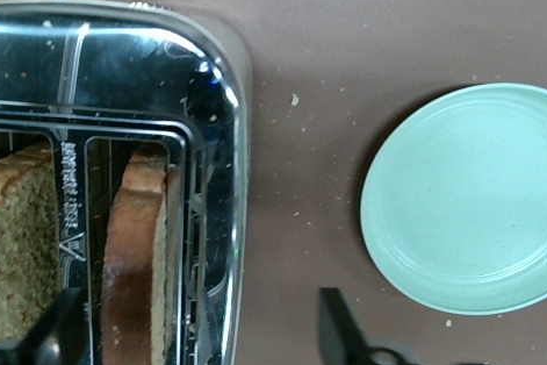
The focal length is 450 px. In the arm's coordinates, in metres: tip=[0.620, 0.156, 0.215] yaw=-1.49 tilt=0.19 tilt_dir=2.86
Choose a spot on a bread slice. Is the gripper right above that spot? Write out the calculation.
Bread slice: pixel (135, 324)
Spot straight below the gripper: (213, 244)
Gap right in the image ≈ -0.025 m
Gap up in the image ≈ -0.010 m
Image right, in the arm's axes = (cos(yaw), sin(yaw)) = (cos(-1.49), sin(-1.49)) = (0.081, -0.997)
Image up, in the arm's axes = (-sin(yaw), cos(yaw)) = (0.997, 0.081)
Move = gap right × image right + gap up × image up = -0.025 × (0.081, -0.997) + (-0.010) × (0.997, 0.081) = (-0.012, 0.024) m
New position = tip + move = (0.620, 0.156) + (-0.012, 0.024) = (0.608, 0.180) m
Length of the move = √((-0.012)² + 0.024²) = 0.027 m
Lined up (within 0.02 m)? 0.027 ≥ 0.02, so no
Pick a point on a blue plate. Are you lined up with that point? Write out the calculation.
Blue plate: pixel (480, 197)
Spot straight below the gripper: (213, 244)
Gap right in the image ≈ 0.204 m
Gap up in the image ≈ -0.051 m (as if seen from straight overhead; perspective puts the point's pixel above the landing spot)
Image right, in the arm's axes = (cos(yaw), sin(yaw)) = (cos(-1.49), sin(-1.49)) = (0.081, -0.997)
Image up, in the arm's axes = (-sin(yaw), cos(yaw)) = (0.997, 0.081)
Move = gap right × image right + gap up × image up = 0.204 × (0.081, -0.997) + (-0.051) × (0.997, 0.081) = (-0.034, -0.208) m
New position = tip + move = (0.620, 0.156) + (-0.034, -0.208) = (0.586, -0.052) m
Length of the move = √((-0.034)² + (-0.208)²) = 0.211 m
Lined up (within 0.02 m)? 0.211 ≥ 0.02, so no
